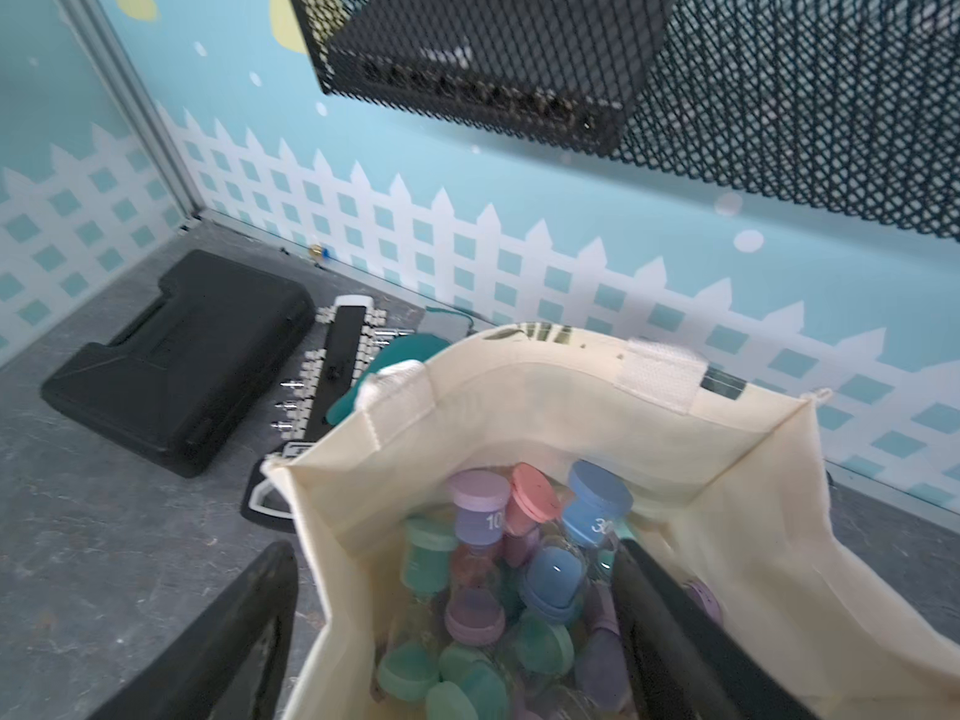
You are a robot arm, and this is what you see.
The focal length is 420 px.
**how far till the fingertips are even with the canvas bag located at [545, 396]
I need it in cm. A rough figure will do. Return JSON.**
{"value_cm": 15}

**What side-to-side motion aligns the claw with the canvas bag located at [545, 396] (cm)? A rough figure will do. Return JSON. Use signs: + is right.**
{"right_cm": 5}

